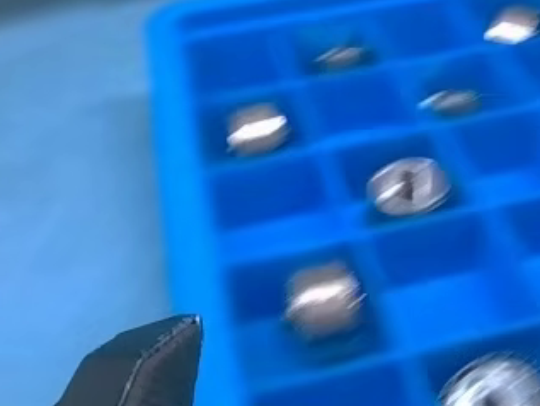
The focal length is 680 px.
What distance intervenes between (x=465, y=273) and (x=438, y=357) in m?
0.066

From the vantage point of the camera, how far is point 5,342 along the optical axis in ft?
0.925

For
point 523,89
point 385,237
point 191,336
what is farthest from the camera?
point 523,89

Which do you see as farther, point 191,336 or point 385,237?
point 385,237

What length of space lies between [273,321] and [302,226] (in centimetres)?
5.6

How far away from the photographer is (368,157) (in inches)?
11.45

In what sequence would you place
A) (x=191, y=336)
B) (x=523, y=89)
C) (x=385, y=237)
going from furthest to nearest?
(x=523, y=89)
(x=385, y=237)
(x=191, y=336)

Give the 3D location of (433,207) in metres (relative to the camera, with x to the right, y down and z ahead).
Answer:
(0.067, 0.002, 0.270)

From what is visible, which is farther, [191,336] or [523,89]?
[523,89]

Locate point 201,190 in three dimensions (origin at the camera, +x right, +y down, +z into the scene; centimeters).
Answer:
(-2.5, -0.4, 24.9)

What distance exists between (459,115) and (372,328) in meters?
0.129

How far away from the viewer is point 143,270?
30.0cm

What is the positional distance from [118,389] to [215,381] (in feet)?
0.366

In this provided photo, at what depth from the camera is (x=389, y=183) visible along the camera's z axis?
11.05 inches

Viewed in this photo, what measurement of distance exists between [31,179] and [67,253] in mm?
67

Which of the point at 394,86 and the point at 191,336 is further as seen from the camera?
the point at 394,86

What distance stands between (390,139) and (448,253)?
0.197ft

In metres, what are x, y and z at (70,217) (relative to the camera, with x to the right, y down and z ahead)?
(-0.098, 0.008, 0.337)

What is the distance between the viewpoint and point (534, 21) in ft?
1.179

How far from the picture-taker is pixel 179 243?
0.757 ft

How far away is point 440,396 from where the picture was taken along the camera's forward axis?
207 millimetres

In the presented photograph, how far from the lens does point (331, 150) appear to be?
288mm

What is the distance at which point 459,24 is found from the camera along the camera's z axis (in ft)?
1.214
